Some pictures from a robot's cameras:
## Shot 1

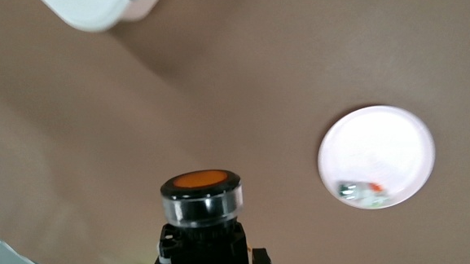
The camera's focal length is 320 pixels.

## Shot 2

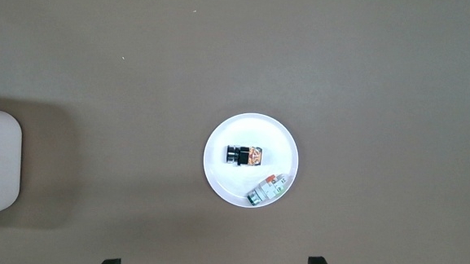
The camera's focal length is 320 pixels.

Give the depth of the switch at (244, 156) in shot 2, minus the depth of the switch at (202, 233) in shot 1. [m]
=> 0.477 m.
